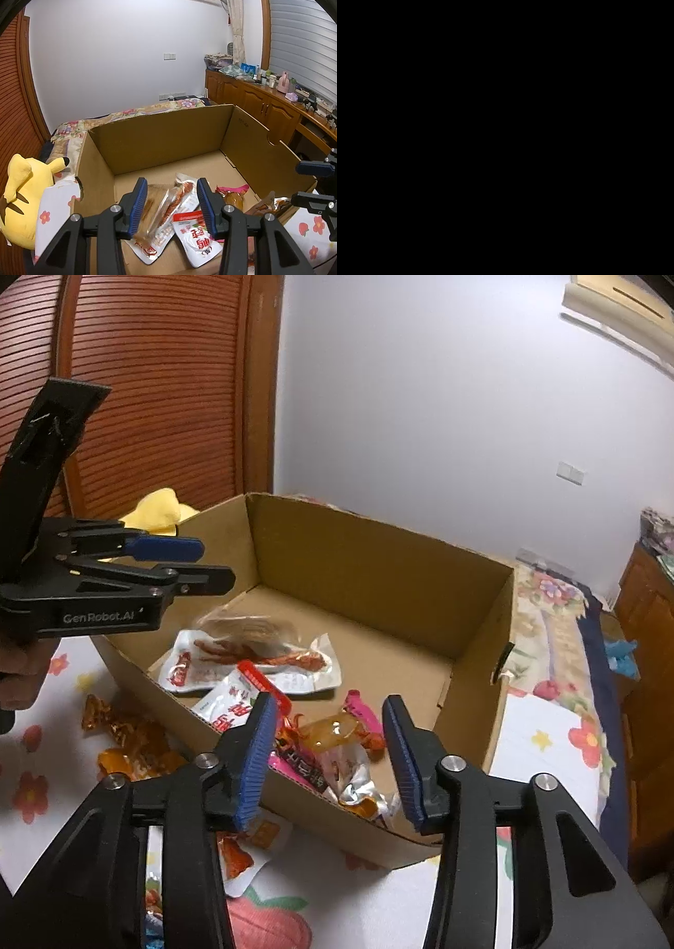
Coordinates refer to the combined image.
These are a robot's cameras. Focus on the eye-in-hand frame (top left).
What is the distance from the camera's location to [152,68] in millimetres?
1735

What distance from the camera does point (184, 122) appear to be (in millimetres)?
271

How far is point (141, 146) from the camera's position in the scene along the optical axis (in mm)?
269

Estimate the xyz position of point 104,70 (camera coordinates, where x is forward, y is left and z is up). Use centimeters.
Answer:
(153.0, 81.1, 85.1)

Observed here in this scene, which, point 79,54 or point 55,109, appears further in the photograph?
point 55,109

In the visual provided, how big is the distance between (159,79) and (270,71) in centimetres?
150.5

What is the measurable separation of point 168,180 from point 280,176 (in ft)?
0.709

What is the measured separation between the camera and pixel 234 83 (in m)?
1.492

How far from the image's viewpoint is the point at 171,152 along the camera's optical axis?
30.1cm

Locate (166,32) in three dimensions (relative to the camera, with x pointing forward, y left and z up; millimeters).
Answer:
(1497, 38, 1386)

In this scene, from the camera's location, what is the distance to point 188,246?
0.512ft

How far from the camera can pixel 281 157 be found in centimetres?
17.8

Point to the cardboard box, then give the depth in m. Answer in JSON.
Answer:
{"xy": [164, 139], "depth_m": 0.277}

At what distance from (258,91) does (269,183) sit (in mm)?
1351

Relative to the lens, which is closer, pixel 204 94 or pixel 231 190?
pixel 231 190

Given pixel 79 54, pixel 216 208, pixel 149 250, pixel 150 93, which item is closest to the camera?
pixel 216 208

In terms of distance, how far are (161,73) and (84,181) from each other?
191.3 cm

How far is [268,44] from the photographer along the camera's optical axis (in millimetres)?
1145
